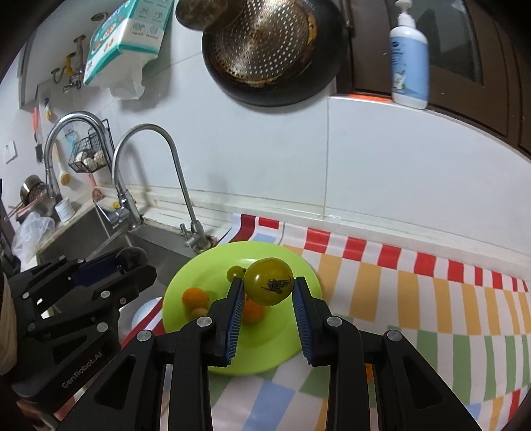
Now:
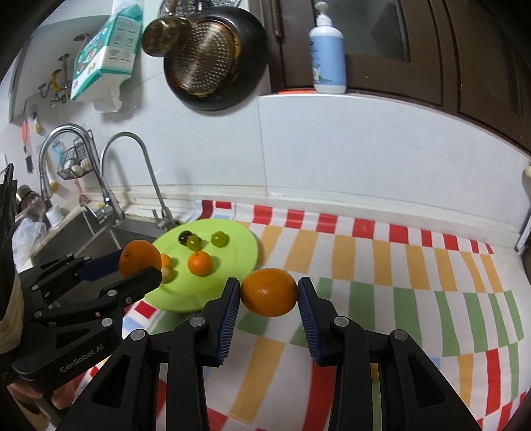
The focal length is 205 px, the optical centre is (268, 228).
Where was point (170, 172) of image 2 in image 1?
[202, 176]
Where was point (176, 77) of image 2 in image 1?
[221, 59]
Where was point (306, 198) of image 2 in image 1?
[369, 225]
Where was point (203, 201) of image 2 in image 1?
[242, 215]
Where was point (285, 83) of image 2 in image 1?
[354, 85]
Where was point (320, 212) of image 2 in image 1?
[383, 242]
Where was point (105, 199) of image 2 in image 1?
[121, 200]
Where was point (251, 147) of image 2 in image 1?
[312, 158]
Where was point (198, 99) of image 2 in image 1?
[249, 90]
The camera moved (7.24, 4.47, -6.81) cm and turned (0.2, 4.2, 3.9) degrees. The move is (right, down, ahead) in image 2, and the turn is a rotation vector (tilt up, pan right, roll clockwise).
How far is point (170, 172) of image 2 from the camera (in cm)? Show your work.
Match in image 1: (202, 176)
Lens distortion: too large to triangulate
Depth ~ 47.9 cm
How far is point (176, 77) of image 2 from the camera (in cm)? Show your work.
Match in image 1: (221, 59)
Lens distortion: too large to triangulate
Depth ~ 28.0 cm
